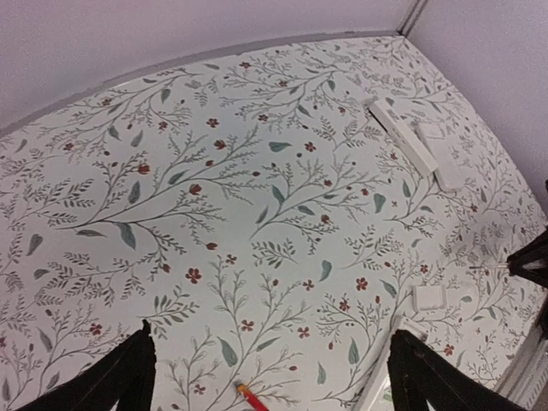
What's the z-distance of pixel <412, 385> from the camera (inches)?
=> 3.0
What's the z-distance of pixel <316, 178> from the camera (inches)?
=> 15.2
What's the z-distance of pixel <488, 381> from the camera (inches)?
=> 11.7
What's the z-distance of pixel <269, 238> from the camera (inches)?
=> 13.3
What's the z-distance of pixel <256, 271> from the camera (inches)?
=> 12.5
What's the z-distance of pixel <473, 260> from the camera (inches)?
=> 15.0
